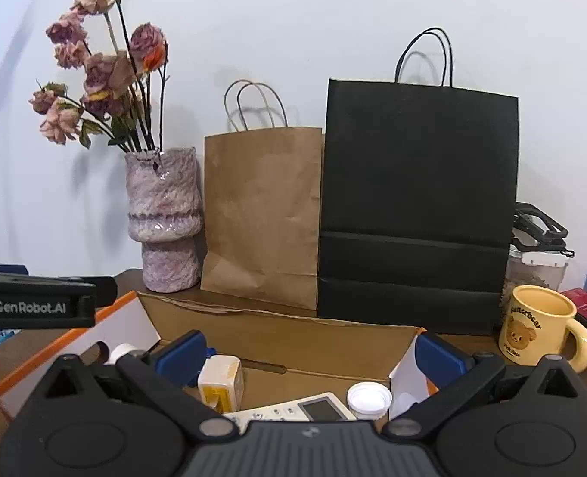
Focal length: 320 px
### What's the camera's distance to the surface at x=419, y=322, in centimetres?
39.3 cm.

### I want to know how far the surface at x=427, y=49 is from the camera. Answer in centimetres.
40.7 cm.

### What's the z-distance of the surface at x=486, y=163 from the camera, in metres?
0.329 m.

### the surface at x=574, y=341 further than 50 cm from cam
No.

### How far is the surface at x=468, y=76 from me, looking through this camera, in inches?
15.7 in.

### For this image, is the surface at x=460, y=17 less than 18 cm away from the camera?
No.

